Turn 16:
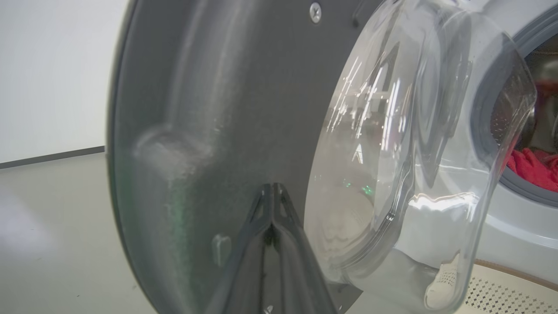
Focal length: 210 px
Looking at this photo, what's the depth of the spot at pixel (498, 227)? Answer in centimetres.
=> 40.8
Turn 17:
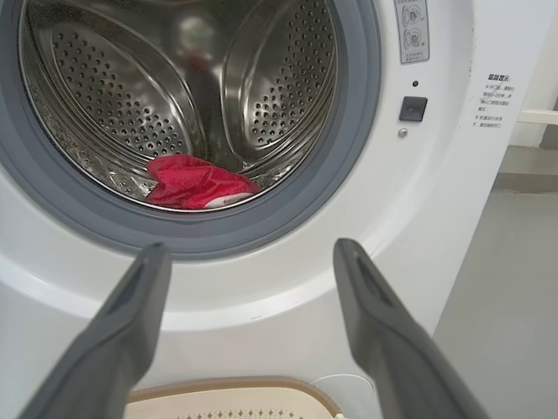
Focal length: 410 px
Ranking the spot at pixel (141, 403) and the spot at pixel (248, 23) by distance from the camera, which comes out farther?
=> spot at pixel (248, 23)
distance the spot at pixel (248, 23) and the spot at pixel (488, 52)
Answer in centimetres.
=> 39.7
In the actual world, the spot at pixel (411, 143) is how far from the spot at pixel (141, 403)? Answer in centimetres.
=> 39.5
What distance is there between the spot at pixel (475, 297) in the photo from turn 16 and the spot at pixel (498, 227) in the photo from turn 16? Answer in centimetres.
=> 20.3
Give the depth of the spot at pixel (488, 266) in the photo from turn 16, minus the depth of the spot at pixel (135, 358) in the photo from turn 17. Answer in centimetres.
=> 35.7
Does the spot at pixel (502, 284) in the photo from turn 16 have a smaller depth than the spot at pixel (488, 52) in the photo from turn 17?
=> No
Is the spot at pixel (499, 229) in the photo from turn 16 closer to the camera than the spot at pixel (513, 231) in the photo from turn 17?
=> Yes
